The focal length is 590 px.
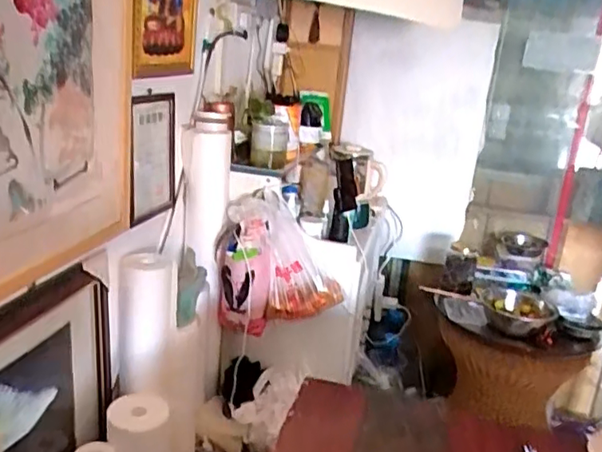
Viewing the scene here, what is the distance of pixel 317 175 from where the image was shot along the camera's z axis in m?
1.963

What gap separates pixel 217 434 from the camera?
165.0 cm

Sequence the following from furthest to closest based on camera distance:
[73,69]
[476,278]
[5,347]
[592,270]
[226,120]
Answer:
[592,270] > [476,278] > [226,120] > [73,69] > [5,347]

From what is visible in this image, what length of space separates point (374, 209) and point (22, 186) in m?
1.398

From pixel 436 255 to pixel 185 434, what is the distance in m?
1.302

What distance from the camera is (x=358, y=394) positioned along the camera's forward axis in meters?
0.921

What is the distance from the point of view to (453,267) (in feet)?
7.063

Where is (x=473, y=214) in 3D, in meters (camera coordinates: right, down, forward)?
(0.715, -0.048, 2.427)

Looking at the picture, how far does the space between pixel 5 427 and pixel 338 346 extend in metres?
0.973

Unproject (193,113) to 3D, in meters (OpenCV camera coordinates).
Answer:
(-0.294, -0.307, 1.606)

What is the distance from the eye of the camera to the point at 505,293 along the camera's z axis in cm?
194.1

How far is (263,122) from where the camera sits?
1647 millimetres

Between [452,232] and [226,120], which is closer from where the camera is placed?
[226,120]

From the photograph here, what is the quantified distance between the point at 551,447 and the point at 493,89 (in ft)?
5.730

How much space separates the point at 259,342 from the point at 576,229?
1.415m

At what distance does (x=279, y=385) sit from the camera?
5.395ft

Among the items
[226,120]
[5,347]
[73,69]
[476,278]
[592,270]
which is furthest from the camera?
[592,270]

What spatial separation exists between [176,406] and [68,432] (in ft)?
0.872

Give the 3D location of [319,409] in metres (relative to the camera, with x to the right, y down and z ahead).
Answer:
(0.028, 0.278, 0.889)

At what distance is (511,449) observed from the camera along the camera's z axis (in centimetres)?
82.7

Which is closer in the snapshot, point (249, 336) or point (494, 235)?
point (249, 336)

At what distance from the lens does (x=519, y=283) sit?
209.1 centimetres

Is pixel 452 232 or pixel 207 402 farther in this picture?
pixel 452 232
